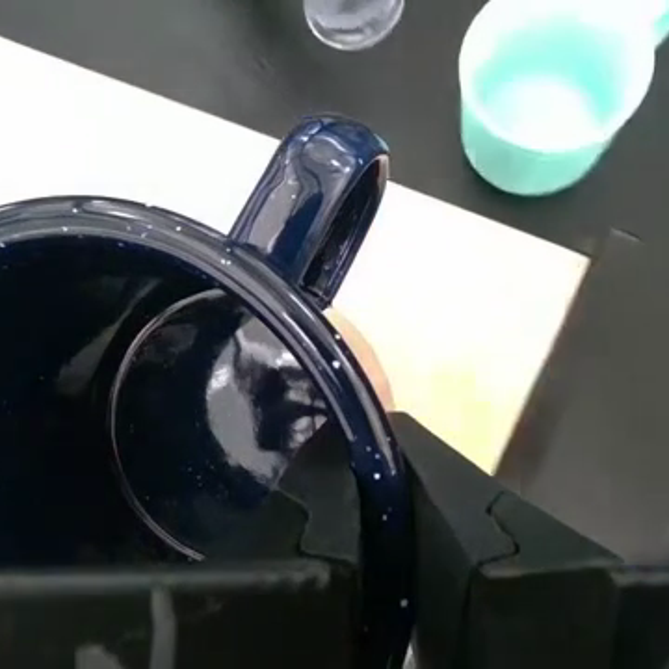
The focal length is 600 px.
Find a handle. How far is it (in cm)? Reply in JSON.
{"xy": [305, 216], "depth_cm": 10.8}
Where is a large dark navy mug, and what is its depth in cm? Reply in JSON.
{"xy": [86, 368], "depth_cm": 14.7}
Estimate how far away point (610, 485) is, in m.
0.355
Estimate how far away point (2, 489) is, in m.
0.136
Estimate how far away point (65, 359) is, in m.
0.143
